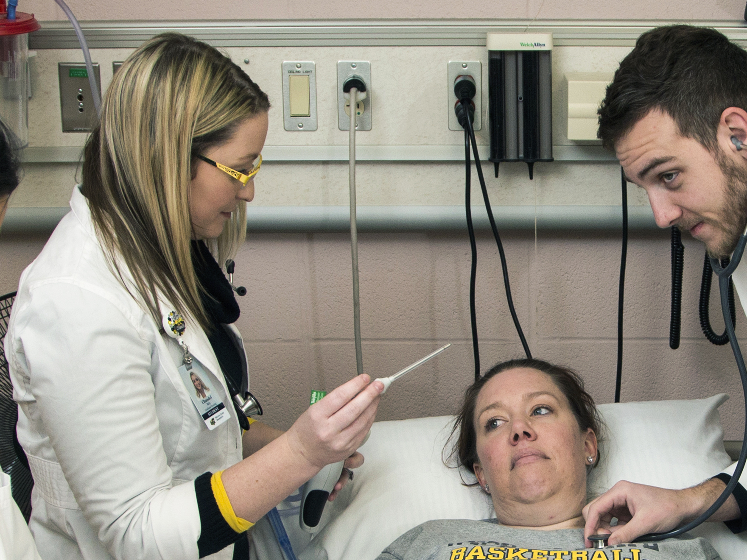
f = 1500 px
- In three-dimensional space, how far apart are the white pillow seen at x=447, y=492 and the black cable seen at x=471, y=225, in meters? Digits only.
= 0.44
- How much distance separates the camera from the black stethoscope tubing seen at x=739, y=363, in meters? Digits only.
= 1.91
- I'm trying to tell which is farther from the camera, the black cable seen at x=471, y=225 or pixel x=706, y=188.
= black cable seen at x=471, y=225
